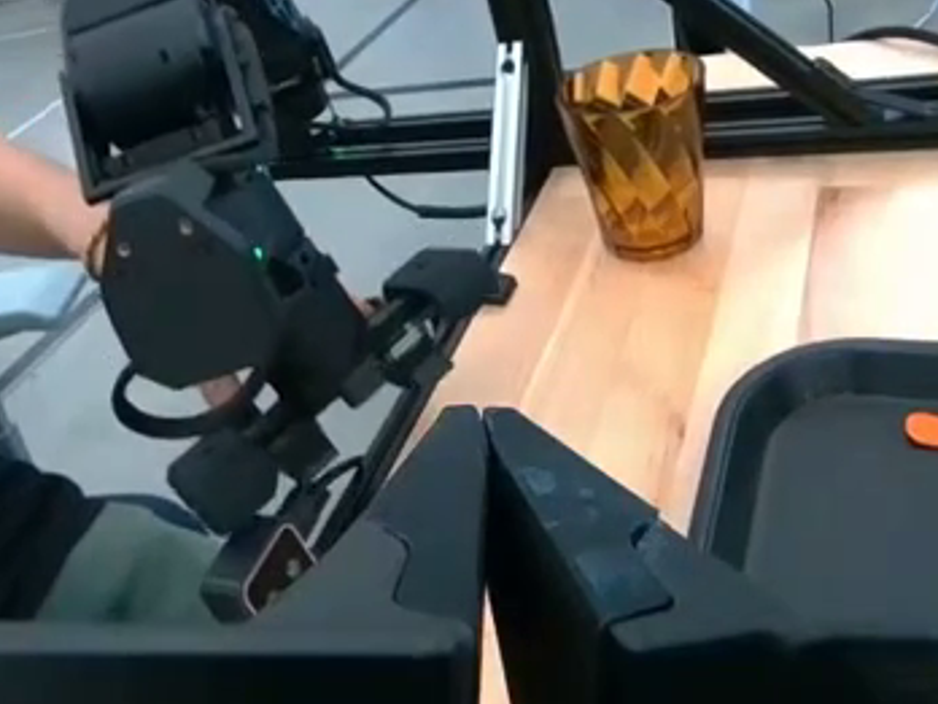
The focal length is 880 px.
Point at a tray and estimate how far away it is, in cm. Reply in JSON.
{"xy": [901, 538], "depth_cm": 36.6}
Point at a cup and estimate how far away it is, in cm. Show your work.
Position in the image: (632, 95)
Opposite edges: (630, 55), (630, 257)
Apparent size = 257 − 55 = 202 px
Physical size ≈ 12.9 cm
Distance from the camera = focal length × physical size ÷ apparent size = 880 × 12.9 ÷ 202 = 56.2 cm
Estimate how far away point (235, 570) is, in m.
0.39
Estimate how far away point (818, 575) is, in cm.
36.4
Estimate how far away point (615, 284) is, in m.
0.56
